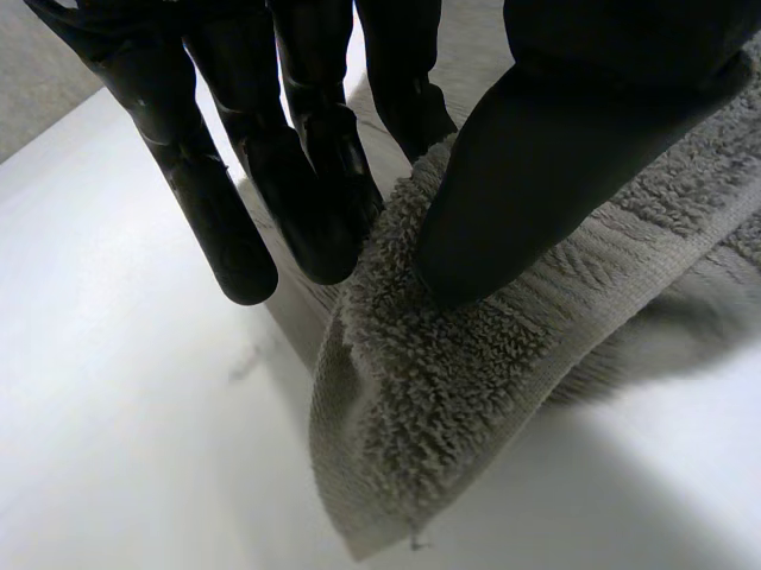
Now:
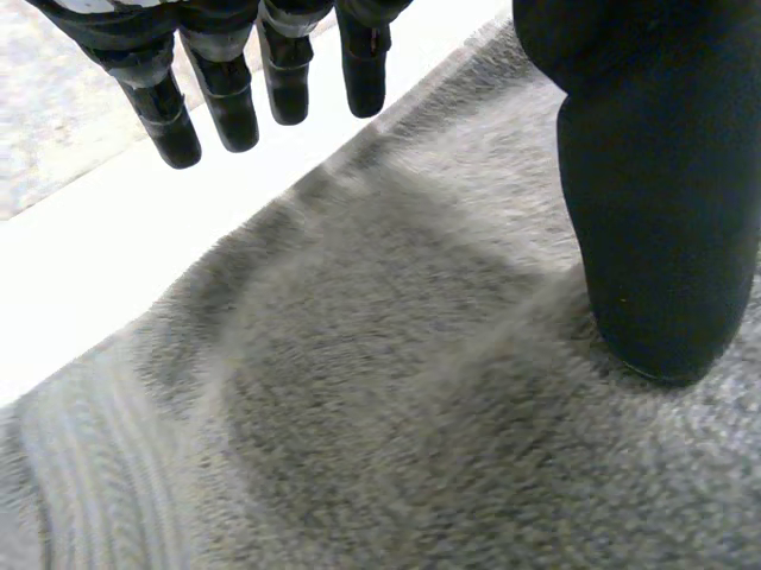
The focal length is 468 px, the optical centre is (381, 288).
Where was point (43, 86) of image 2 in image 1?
out of view
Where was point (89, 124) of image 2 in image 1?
out of view
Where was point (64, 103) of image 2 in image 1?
out of view
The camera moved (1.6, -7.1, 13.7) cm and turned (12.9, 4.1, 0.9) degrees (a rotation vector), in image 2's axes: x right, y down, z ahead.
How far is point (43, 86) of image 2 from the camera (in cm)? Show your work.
Match in image 1: out of view, so can't triangulate
Depth by eye ~ 46.2 cm
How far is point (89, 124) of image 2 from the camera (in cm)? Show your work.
Match in image 1: out of view, so can't triangulate
Depth by eye ~ 49.5 cm
